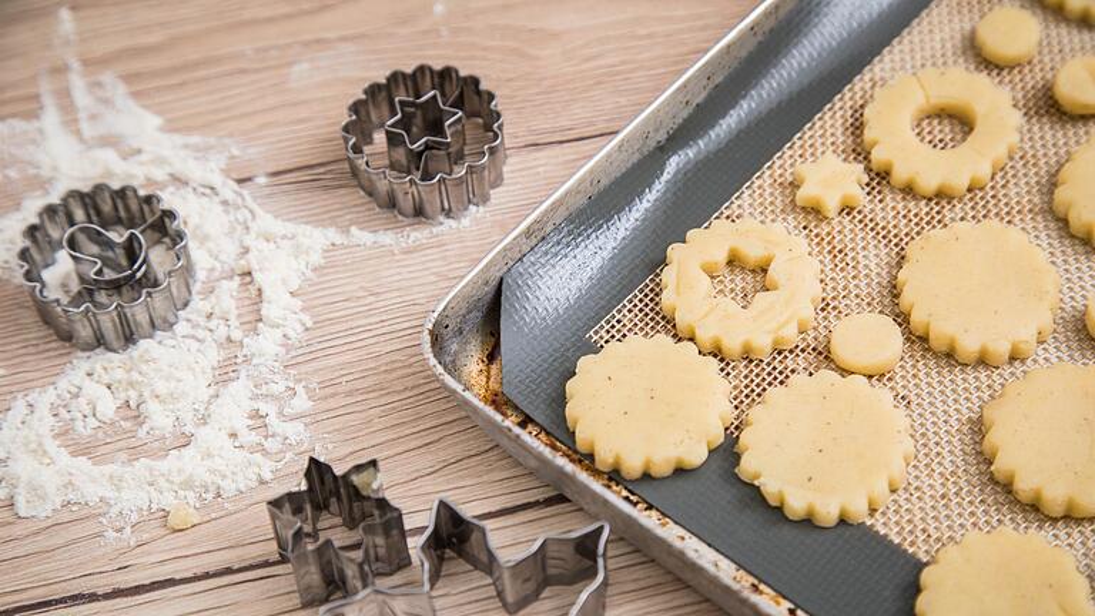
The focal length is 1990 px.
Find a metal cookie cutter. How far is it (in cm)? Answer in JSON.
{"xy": [109, 265], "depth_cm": 59.7}
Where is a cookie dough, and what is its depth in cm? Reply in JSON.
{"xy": [826, 448], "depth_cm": 52.9}
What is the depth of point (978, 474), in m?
0.53
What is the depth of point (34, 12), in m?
0.67
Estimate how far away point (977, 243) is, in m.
0.57
